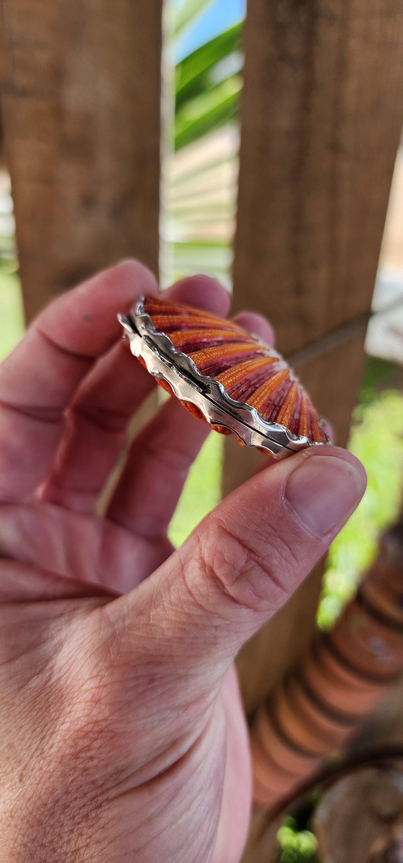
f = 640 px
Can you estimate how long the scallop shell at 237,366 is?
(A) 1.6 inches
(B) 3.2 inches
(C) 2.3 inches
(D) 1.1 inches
C
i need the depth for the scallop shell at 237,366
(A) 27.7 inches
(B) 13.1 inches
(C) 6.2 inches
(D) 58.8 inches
C
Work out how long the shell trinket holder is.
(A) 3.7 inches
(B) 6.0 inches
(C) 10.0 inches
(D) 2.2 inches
D
